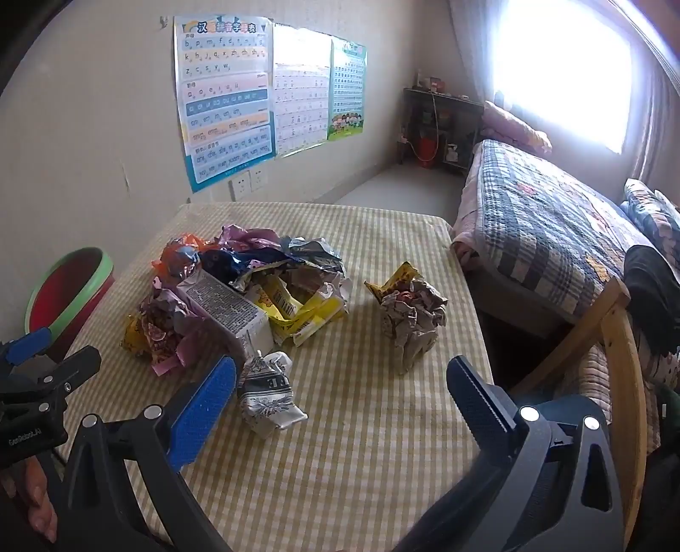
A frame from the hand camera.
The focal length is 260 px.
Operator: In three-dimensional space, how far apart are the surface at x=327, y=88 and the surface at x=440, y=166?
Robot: 59.1 inches
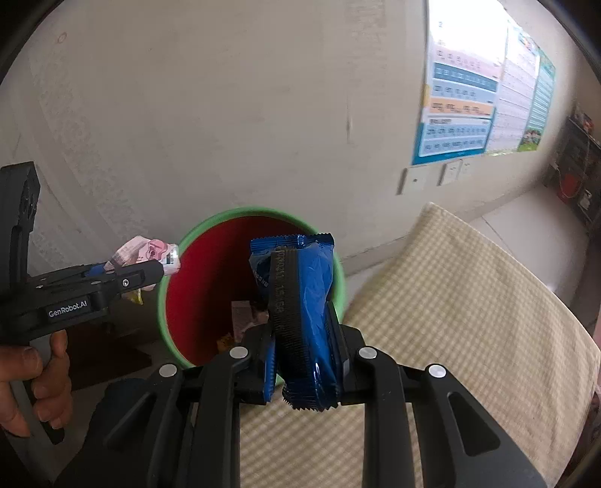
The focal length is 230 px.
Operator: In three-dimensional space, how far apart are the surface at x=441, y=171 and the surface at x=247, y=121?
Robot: 22.6 inches
